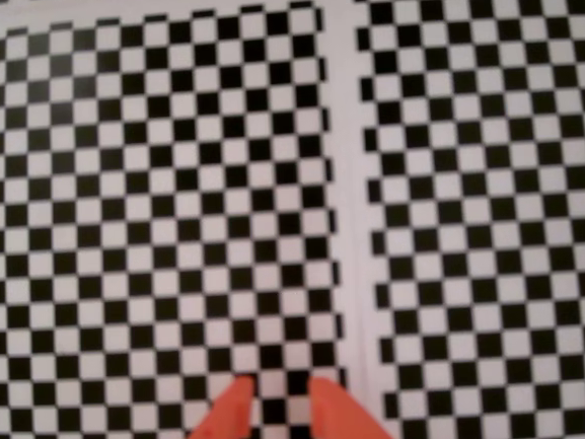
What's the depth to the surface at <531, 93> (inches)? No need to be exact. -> I'd say 3 inches.
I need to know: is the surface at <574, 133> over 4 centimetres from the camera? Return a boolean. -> true
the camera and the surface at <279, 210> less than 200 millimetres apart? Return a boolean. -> true
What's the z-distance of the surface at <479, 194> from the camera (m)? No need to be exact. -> That's 0.09 metres.
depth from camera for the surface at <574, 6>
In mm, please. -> It's 88 millimetres away.
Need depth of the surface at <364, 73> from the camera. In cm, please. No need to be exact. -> Looks like 9 centimetres.
